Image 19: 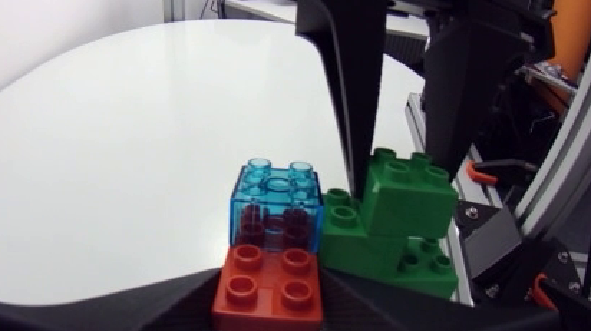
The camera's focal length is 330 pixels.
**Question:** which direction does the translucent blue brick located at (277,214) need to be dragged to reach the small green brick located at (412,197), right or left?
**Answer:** Right.

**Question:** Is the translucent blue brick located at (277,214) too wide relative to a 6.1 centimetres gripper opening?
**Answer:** Nope.

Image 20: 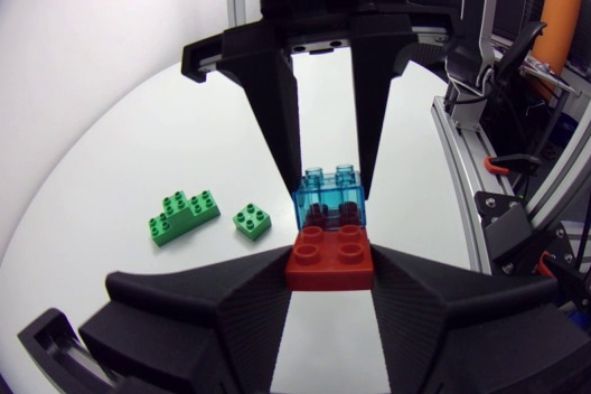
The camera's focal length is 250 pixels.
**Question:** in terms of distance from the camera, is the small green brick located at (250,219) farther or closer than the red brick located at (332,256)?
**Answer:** Farther.

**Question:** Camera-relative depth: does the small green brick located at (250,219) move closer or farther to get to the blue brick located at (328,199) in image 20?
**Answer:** Closer.

